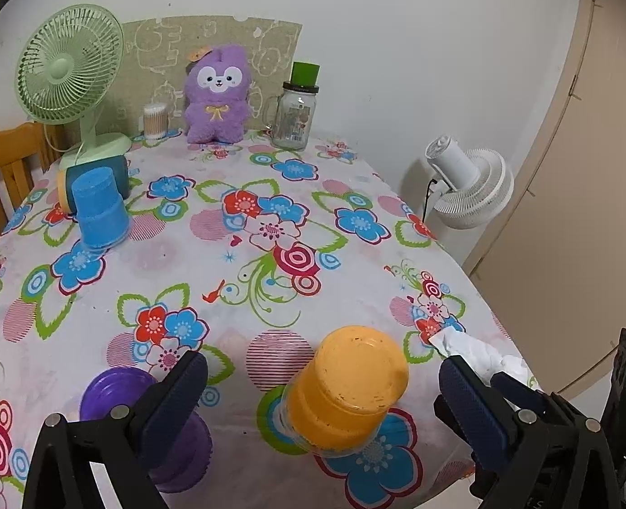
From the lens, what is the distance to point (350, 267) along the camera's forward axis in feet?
1.03

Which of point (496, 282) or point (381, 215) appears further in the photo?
point (496, 282)

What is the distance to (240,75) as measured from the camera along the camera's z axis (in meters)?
0.47

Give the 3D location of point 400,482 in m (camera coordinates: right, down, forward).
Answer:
(0.065, 0.168, 0.147)

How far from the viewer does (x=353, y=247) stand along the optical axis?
343 mm

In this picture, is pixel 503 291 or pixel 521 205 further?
pixel 503 291

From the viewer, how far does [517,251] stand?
1006mm

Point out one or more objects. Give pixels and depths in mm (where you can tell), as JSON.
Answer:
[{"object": "blue cup", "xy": [97, 212], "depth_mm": 229}, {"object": "purple plush toy", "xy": [217, 92], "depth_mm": 461}, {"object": "flowered tablecloth", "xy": [252, 274], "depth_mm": 278}, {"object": "cotton swab box", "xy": [155, 120], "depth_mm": 483}, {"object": "glass jar", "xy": [294, 110]}, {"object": "white floor fan", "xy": [468, 183], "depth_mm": 695}]

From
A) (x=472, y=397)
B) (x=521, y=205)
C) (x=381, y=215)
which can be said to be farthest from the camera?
(x=521, y=205)

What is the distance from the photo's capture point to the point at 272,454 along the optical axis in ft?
0.51

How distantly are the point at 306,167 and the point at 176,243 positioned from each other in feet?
0.97

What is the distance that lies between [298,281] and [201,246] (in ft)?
0.38

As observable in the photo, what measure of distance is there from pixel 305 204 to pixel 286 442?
31.2 centimetres

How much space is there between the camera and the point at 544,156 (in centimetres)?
81.2

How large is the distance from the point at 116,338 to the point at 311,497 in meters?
0.20

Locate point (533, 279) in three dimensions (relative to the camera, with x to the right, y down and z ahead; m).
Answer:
(0.949, 0.091, 0.922)

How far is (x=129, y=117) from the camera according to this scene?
48.6 cm

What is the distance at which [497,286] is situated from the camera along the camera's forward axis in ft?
3.69
